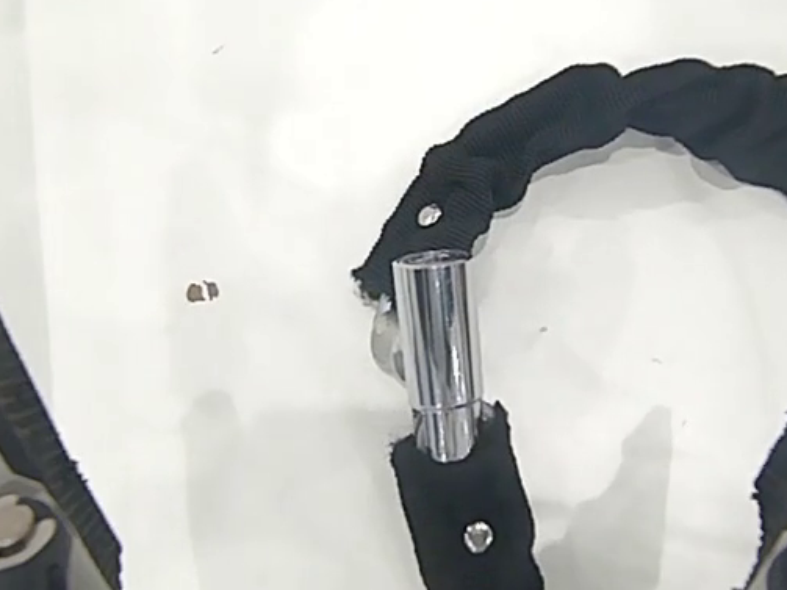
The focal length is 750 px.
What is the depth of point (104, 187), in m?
0.22
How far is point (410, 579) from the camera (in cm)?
19.6
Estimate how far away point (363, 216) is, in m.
0.22
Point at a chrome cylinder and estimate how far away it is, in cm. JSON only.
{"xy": [431, 282], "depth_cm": 17.3}
